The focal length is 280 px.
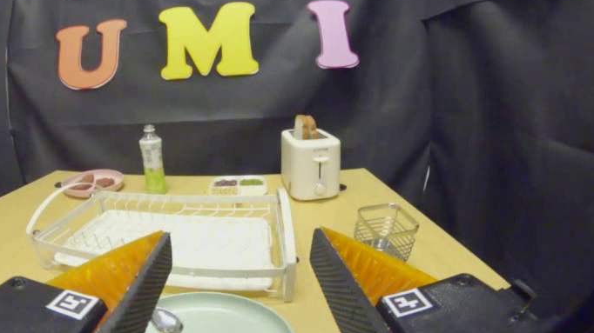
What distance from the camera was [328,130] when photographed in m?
1.044

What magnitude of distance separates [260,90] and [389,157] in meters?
0.603

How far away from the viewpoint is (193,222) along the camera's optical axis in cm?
53.7

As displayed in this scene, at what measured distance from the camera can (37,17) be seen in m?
0.587

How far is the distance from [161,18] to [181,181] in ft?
2.206

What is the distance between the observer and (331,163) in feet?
2.193

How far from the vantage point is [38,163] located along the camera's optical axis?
2.492 feet

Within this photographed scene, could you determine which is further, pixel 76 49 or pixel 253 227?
pixel 76 49

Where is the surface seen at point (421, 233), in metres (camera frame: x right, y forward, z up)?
(0.252, 0.507, -0.159)

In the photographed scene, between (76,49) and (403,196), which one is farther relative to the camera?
(403,196)

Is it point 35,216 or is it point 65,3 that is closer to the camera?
point 35,216

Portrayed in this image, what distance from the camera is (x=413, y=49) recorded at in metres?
0.996

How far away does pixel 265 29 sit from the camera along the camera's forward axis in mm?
883

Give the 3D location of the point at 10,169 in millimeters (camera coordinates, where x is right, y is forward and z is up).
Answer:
(-1063, 642, -79)

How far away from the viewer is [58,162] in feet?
2.683

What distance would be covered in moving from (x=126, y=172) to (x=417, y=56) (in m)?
1.264

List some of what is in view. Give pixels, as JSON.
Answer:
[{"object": "dish rack", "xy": [175, 236]}]

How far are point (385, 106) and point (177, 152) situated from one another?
82.0 centimetres
